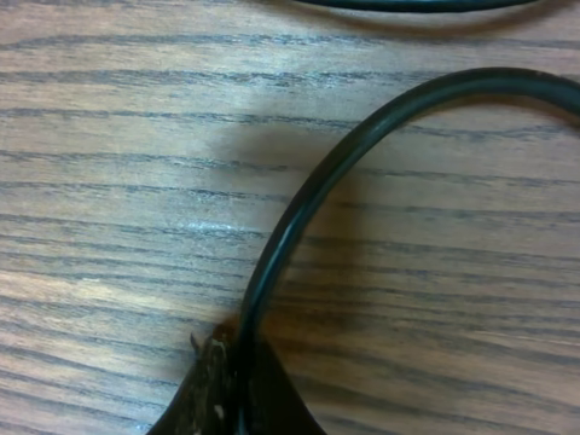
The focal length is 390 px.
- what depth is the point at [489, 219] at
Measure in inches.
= 3.8
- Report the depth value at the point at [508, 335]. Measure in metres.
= 0.100
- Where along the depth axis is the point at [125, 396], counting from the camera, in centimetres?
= 10.0
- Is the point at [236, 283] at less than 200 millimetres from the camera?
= yes
